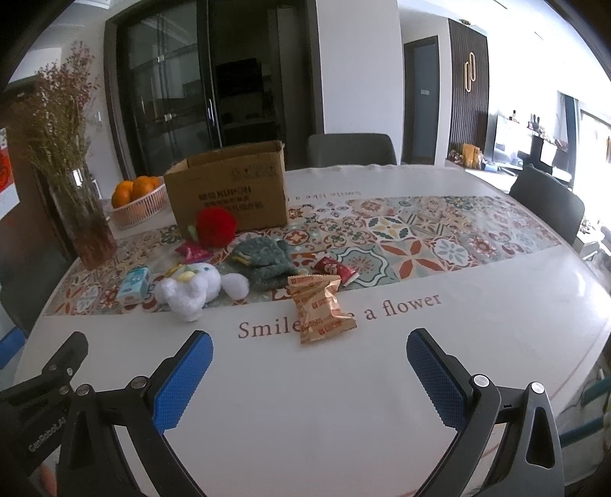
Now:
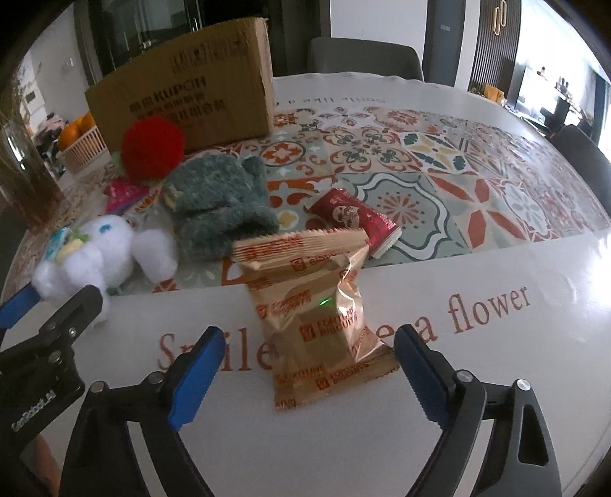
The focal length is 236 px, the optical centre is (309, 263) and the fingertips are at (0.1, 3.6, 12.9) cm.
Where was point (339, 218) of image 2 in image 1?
[327, 270]
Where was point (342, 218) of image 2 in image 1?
[329, 270]
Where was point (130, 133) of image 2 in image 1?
[202, 215]
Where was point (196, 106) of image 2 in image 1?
[243, 203]
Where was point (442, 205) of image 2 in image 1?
[385, 260]
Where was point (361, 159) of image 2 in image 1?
[340, 239]
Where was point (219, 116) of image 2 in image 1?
[257, 211]
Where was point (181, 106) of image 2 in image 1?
[234, 202]
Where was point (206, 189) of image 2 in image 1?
[263, 255]
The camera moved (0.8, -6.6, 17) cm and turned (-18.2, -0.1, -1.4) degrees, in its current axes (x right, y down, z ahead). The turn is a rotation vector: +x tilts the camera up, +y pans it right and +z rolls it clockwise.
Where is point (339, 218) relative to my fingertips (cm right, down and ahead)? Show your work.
Match in image 1: (327, 270)
Lens distortion: small
Corrected for the turn = (327, 270) rotated by (18.2, 0.1, 1.4) degrees = (329, 194)
Disparity in y = 194 - 218 = -24 px
Pixels from centre = 194 - 263 = -69 px
Depth = (focal length × move down - pixels from centre × move ahead) / disparity = (236 × (-6.6) - (-69) × 17) / (-24) = (-1557.6 - (-1173)) / (-24) = -384.6 / (-24) = 16.0 cm
Right of the camera = (x - centre x) × depth / focal length = (339 - 309) × 16.0 / 236 = 2.0 cm
Down from the camera = (y - centre y) × depth / focal length = (218 - 263) × 16.0 / 236 = -3.1 cm
From the fingertips = (right, down, depth) - fingertips = (2.0, -3.1, 16.0) - (0.1, 3.6, 12.9) = (1.9, -6.7, 3.1) cm
Between the fingers? no
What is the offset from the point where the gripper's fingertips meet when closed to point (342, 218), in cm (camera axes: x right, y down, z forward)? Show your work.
Match in image 1: (329, 270)
Lens distortion: small
Corrected for the turn = (329, 270) rotated by (18.2, 0.1, 1.4) degrees = (331, 194)
Disparity in y = 194 - 218 = -24 px
Pixels from centre = 194 - 263 = -69 px
Depth = (focal length × move down - pixels from centre × move ahead) / disparity = (236 × (-6.6) - (-69) × 17) / (-24) = (-1557.6 - (-1173)) / (-24) = -384.6 / (-24) = 16.0 cm
Right of the camera = (x - centre x) × depth / focal length = (342 - 309) × 16.0 / 236 = 2.2 cm
Down from the camera = (y - centre y) × depth / focal length = (218 - 263) × 16.0 / 236 = -3.1 cm
From the fingertips = (right, down, depth) - fingertips = (2.2, -3.1, 16.0) - (0.1, 3.6, 12.9) = (2.1, -6.7, 3.1) cm
Between the fingers? no
